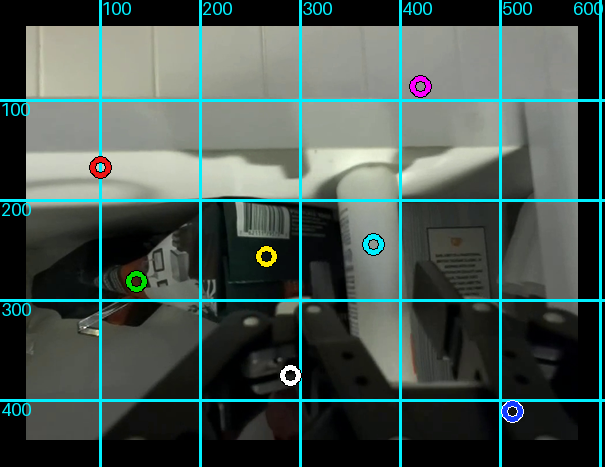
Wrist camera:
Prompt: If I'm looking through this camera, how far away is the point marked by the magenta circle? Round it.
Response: 48 cm.

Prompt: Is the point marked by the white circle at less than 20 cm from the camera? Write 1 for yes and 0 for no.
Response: 1

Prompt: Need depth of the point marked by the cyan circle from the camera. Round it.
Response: 20 cm.

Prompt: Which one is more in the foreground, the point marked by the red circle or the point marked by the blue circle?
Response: The point marked by the blue circle.

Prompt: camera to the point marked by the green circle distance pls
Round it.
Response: 24 cm.

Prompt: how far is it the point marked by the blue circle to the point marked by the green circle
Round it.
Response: 21 cm.

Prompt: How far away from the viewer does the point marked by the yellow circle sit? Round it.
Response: 23 cm.

